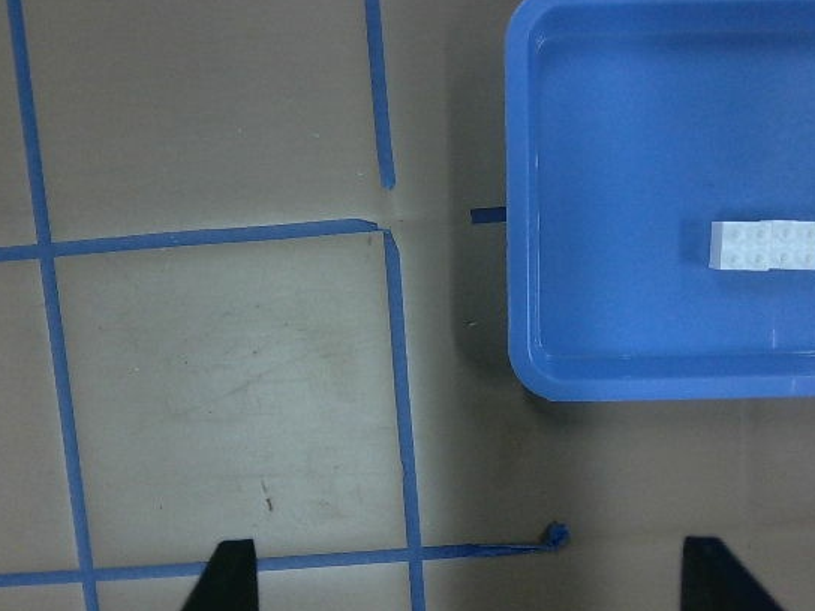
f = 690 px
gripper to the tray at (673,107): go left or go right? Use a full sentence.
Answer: To grasp the tray, the jaws have to slide right.
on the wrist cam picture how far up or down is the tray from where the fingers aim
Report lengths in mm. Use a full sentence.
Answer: To bring the jaws onto the tray vertically in the wrist view, the gripper should travel 149mm up.
